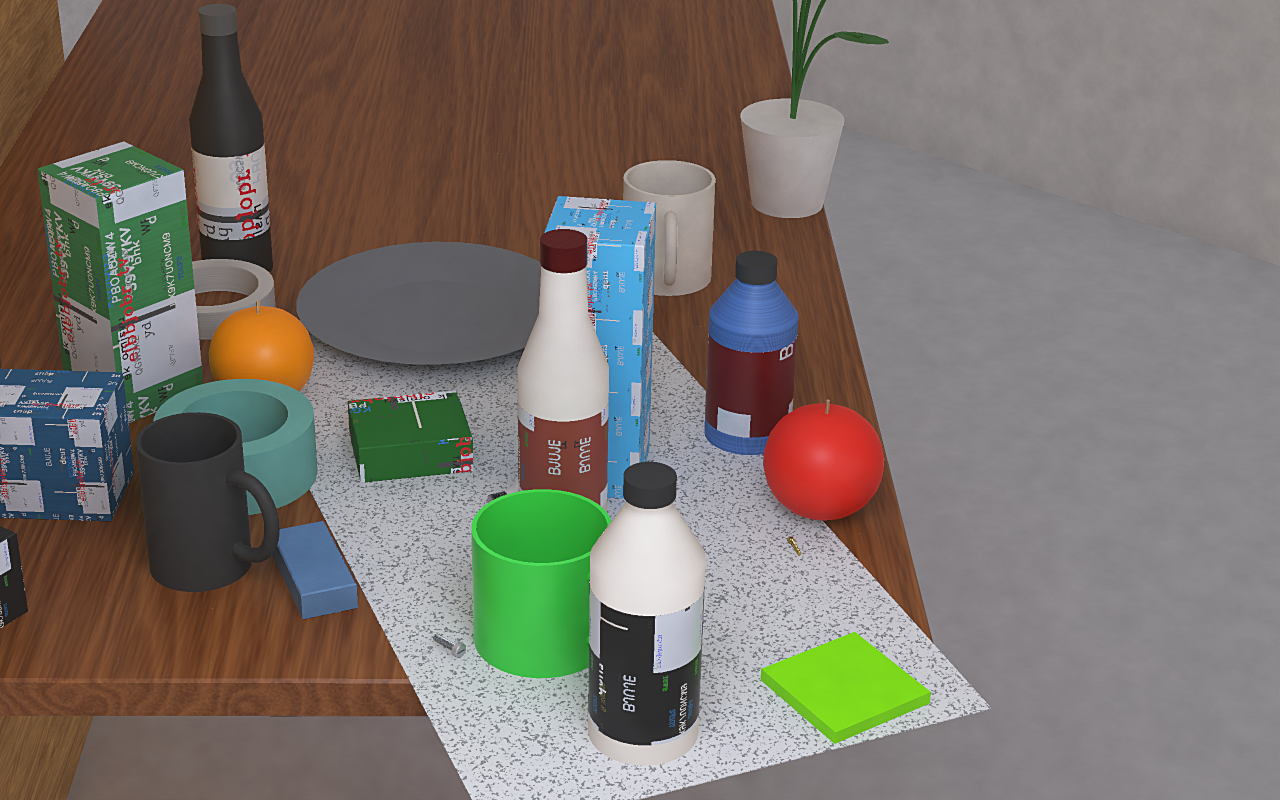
Judge whether the box at (123, 271) lies more than 2.7 metres away from the camera. Reply YES or NO.
Answer: NO.
Depth of the bottle at (228, 149) from the viewer?
Answer: Depth: 1.72 metres.
Check if the surface at (663, 666) is closer to camera than the surface at (281, 491). Reply YES or NO.
Answer: YES.
The surface at (787, 189) — depth?
Answer: 1.90 metres from the camera.
Estimate how far from the lens the surface at (521, 68) is.
Answer: That's 2.25 metres.
